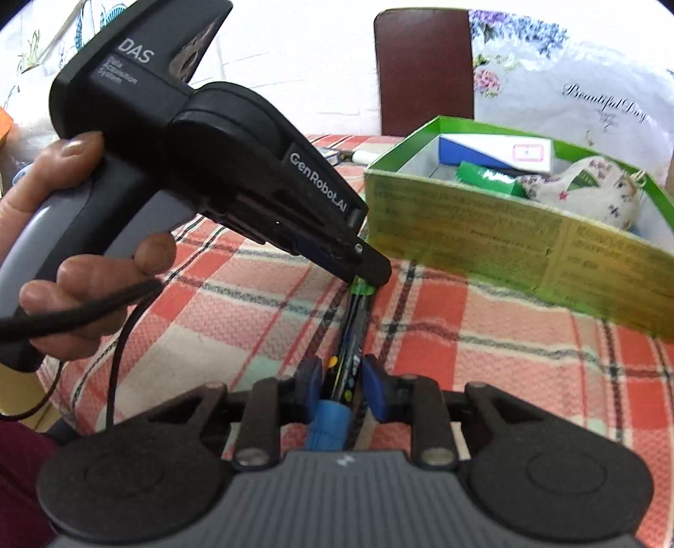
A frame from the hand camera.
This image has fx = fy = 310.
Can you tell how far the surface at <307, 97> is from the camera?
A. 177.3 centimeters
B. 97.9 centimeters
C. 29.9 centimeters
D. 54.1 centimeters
D
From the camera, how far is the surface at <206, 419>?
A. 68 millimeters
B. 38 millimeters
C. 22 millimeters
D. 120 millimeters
A
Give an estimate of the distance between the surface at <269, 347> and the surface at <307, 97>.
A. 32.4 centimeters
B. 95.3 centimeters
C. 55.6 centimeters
C
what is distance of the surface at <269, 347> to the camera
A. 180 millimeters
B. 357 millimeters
A
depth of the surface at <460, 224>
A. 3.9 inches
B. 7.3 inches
B
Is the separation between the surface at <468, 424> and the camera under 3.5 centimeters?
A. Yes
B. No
B
